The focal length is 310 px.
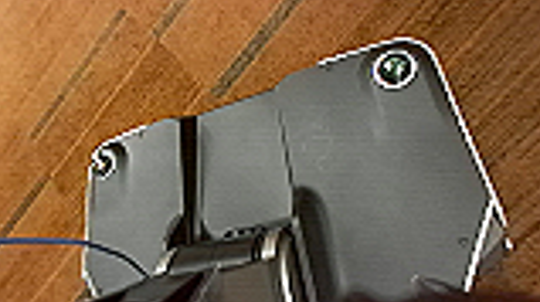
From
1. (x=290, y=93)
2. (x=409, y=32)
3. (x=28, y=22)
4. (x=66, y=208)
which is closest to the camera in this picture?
(x=290, y=93)

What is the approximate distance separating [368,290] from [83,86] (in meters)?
1.060

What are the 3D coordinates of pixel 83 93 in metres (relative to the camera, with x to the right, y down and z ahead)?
(-0.622, -0.193, 1.017)

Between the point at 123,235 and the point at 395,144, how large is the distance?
18.31 inches

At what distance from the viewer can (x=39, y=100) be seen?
3.595 feet

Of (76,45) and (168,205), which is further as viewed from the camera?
(76,45)

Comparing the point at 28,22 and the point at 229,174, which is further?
the point at 28,22

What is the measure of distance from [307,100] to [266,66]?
351 millimetres

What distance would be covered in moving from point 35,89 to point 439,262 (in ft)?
4.405

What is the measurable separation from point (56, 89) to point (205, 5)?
633 mm

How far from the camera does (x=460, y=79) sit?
61.9cm

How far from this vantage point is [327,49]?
72.6 cm

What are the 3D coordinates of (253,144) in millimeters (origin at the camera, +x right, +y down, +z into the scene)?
(-28, -11, 510)

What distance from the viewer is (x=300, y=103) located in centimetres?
46.5

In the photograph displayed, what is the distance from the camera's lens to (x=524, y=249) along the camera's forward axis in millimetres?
554

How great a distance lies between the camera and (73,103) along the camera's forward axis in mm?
1030

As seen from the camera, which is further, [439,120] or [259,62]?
[259,62]

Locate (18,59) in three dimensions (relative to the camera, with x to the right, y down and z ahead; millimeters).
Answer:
(-968, -355, 1171)

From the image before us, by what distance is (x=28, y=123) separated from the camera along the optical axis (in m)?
1.099

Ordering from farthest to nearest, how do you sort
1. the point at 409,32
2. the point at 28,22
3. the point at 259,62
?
the point at 28,22 > the point at 259,62 > the point at 409,32

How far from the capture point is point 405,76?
411 millimetres

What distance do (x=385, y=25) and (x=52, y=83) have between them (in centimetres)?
110.5

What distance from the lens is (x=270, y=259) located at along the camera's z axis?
0.339 metres
